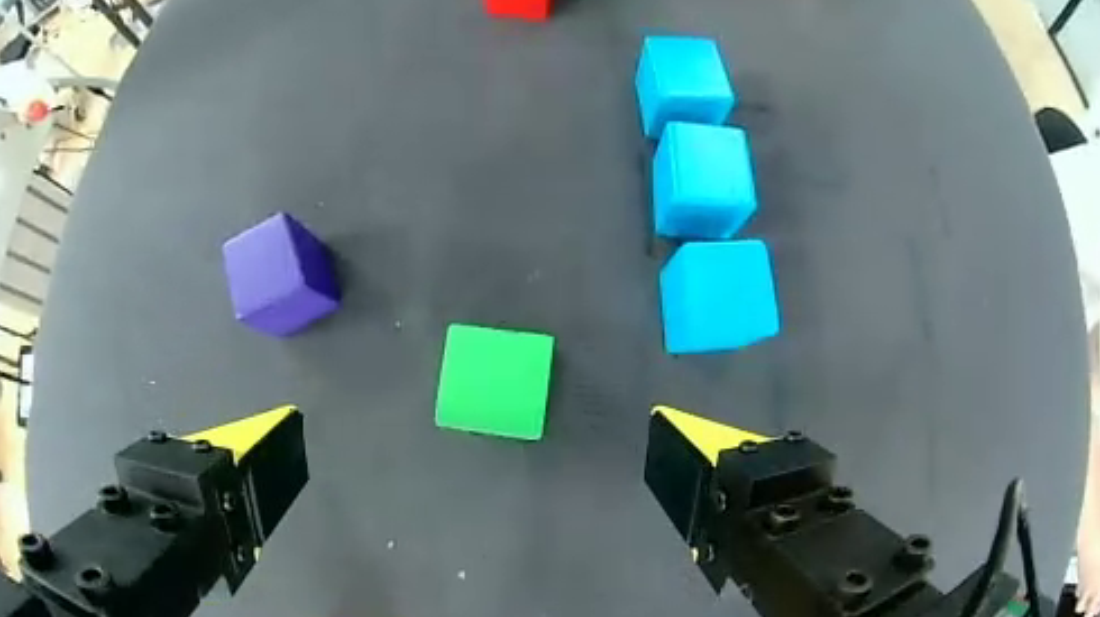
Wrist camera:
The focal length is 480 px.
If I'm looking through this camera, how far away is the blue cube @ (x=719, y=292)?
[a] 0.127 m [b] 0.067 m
[a]

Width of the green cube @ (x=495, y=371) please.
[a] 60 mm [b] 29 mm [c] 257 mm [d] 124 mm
[b]

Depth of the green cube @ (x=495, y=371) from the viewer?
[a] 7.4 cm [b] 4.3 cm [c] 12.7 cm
[c]

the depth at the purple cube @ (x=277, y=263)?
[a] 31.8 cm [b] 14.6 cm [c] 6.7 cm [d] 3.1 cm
[b]

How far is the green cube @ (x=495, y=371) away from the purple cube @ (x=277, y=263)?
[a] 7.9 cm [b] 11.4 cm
[a]

